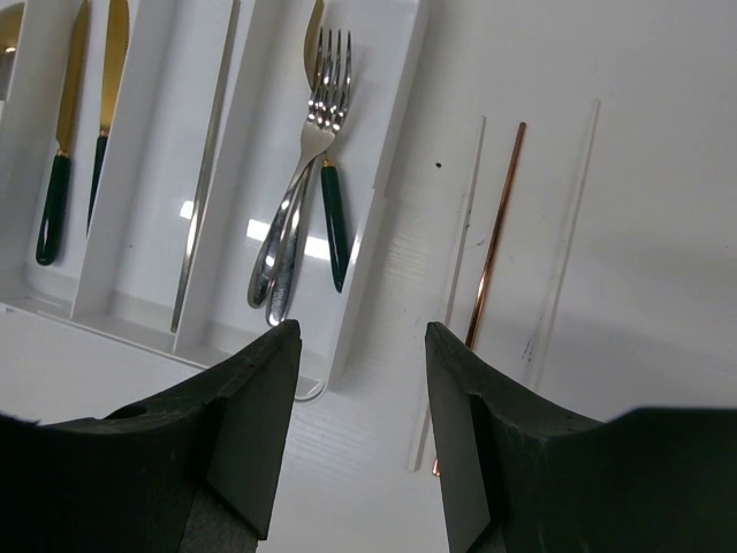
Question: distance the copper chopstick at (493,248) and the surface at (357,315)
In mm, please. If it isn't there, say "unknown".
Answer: 97 millimeters

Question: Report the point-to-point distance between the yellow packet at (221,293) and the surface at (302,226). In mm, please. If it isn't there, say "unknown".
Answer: unknown

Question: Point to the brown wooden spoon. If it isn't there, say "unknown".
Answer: unknown

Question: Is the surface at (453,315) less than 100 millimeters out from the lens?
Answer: nope

